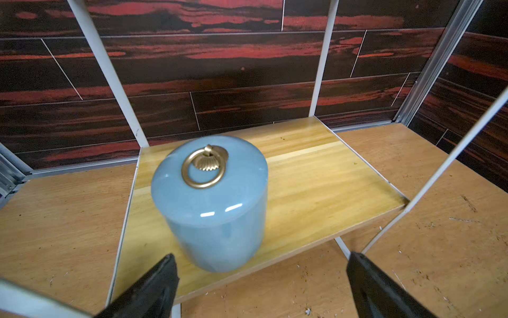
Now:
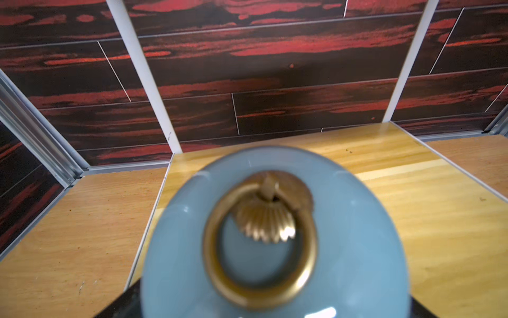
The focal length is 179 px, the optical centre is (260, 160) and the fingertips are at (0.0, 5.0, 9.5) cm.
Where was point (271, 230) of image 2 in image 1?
[208, 166]
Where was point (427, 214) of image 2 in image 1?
[323, 174]
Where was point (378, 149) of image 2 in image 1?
[302, 136]
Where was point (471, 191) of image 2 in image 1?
[350, 159]
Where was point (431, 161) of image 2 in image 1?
[333, 143]
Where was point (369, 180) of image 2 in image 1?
[293, 157]
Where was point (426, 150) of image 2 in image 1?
[332, 135]
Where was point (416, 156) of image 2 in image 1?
[325, 140]
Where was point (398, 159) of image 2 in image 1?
[313, 142]
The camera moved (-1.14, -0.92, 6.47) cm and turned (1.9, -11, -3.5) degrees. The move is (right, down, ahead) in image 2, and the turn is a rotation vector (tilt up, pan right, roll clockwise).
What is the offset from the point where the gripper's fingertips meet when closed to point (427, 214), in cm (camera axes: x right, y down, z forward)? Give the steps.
Same point in image 1: (323, 174)
Lens distortion: small
Without the rotation = (323, 174) rotated by (-1.9, 11, 3.5) degrees = (364, 187)
Parallax in x = 364 − 427 = -63 px
Pixels from centre = 364 − 260 = 104 px
Depth = (focal length × move right − pixels from centre × move ahead) / parallax = (179 × (-1.14) − 104 × 6.47) / (-63) = (-204.06 − 672.88) / (-63) = -876.94 / (-63) = 13.9 cm
Right of the camera ≈ 13.0 cm
Down from the camera ≈ 3.9 cm
Offset = (right, down, depth) − fingertips = (13.0, 3.9, 13.9) − (0.0, 5.0, 9.5) = (13.0, -1.1, 4.4) cm
Would the fingertips close on that exact spot? no
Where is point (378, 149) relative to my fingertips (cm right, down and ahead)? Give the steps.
Same point in image 1: (302, 136)
Lens distortion: small
Without the rotation = (302, 136) rotated by (-1.9, 11, 3.5) degrees = (342, 144)
Parallax in x = 342 − 378 = -36 px
Pixels from centre = 342 − 260 = 82 px
Depth = (focal length × move right − pixels from centre × move ahead) / parallax = (179 × (-1.14) − 82 × 6.47) / (-36) = (-204.06 − 530.54) / (-36) = -734.6 / (-36) = 20.4 cm
Right of the camera = (x − centre x) × depth / focal length = (378 − 260) × 20.4 / 179 = 13.4 cm
Down from the camera = (y − centre y) × depth / focal length = (149 − 160) × 20.4 / 179 = -1.3 cm
Offset = (right, down, depth) − fingertips = (13.4, -1.3, 20.4) − (0.0, 5.0, 9.5) = (13.4, -6.3, 10.9) cm
Would the fingertips close on that exact spot? no
